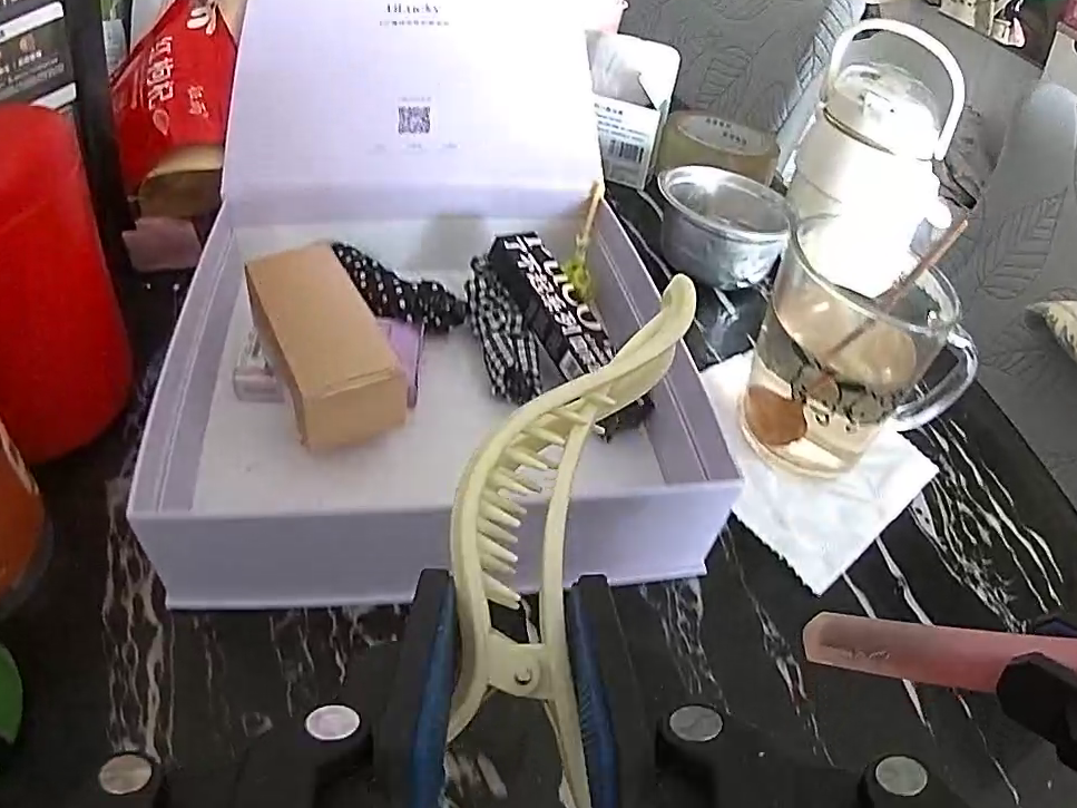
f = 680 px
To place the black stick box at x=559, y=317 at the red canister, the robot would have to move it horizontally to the left in the image.
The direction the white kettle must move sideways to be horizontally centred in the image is left.
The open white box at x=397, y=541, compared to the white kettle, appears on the left side in the image.
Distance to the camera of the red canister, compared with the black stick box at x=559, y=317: closer.
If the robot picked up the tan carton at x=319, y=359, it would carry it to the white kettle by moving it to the right in the frame.
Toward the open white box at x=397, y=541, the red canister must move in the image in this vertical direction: down.
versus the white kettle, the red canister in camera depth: closer
